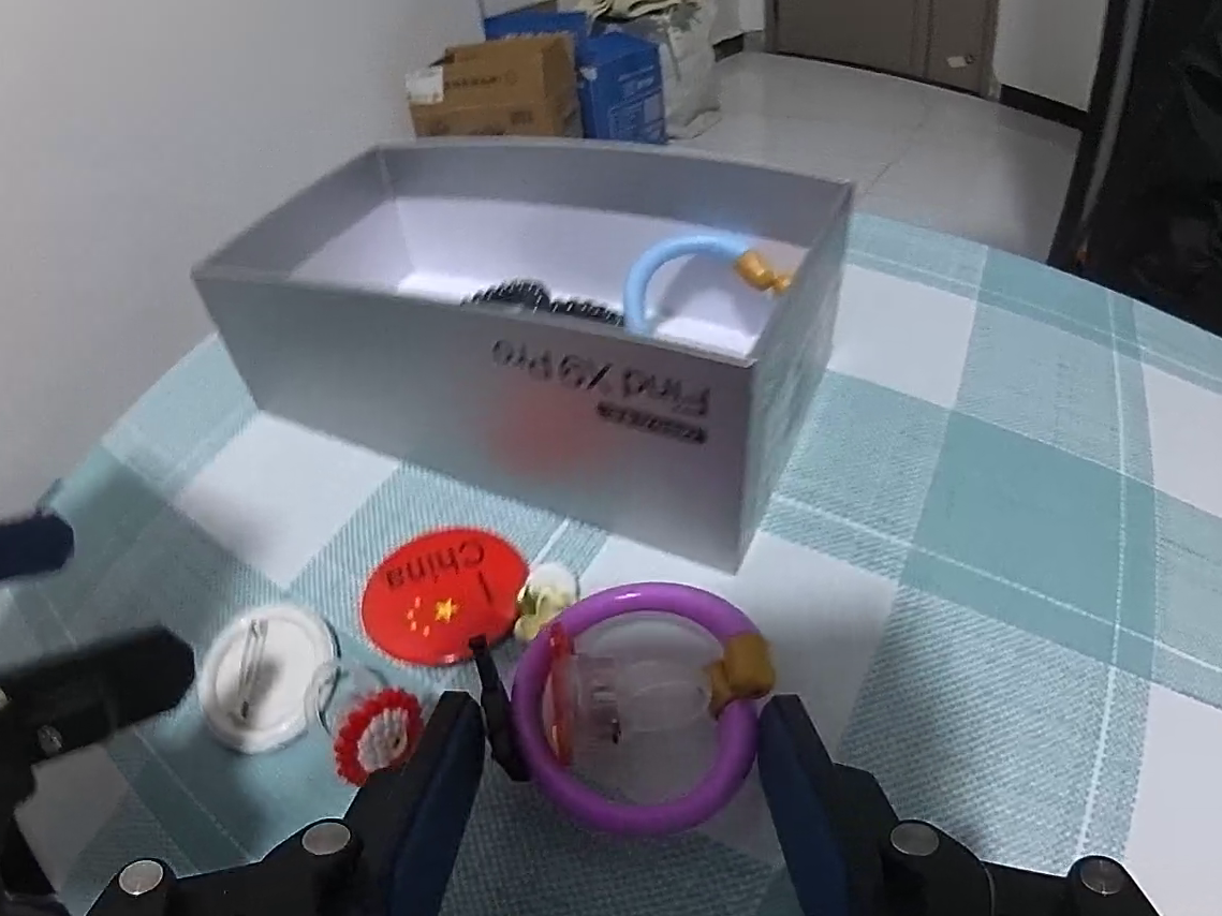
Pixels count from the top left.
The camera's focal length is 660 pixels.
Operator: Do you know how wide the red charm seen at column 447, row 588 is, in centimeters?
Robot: 4.1 centimeters.
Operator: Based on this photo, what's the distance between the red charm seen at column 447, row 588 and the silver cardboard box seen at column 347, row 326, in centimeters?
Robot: 7.0 centimeters.
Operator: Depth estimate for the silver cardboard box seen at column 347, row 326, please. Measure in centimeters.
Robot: 14.8 centimeters.
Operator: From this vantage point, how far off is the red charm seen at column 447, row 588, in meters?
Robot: 0.151 meters.
